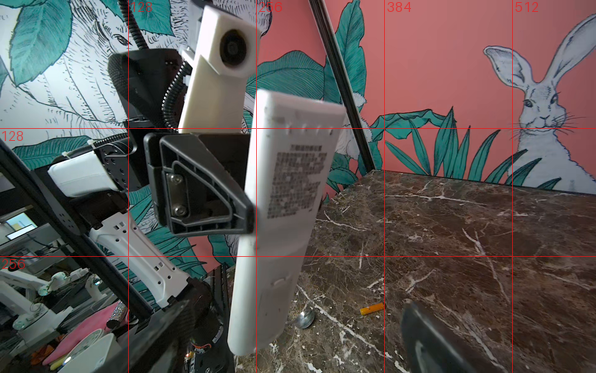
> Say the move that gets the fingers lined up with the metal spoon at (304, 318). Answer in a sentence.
In the plane at right angles to the fingers, the tool must move to align with the metal spoon at (304, 318) by 2.1 centimetres right and 30.8 centimetres down.
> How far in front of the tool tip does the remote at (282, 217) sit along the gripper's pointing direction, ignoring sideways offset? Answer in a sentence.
Counting only the direction the gripper points, the remote at (282, 217) is ahead of the jaw tips by 3.6 centimetres.
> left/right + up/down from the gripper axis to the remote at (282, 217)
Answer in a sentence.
The gripper is lined up with the remote at (282, 217) once it moves 0.6 centimetres left and 2.4 centimetres up.
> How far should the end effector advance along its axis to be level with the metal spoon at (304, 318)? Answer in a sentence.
The approach depth from the fingertips to the metal spoon at (304, 318) is about 20.6 centimetres.
